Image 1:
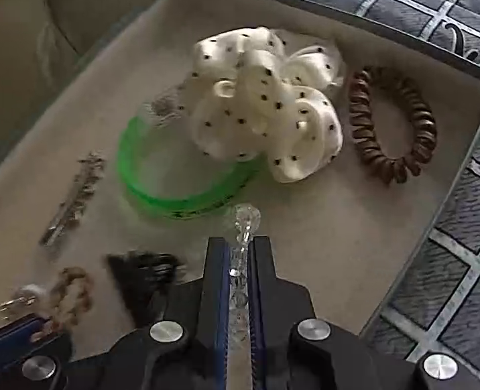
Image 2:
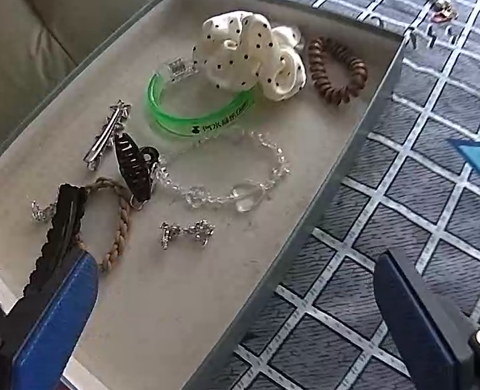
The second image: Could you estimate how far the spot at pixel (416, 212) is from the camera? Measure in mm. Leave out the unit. 230
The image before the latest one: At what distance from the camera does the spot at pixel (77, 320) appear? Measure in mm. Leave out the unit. 190
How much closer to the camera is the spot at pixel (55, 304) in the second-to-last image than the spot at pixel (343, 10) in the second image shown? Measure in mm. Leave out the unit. 134
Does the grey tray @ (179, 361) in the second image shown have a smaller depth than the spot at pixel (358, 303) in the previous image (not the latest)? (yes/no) no
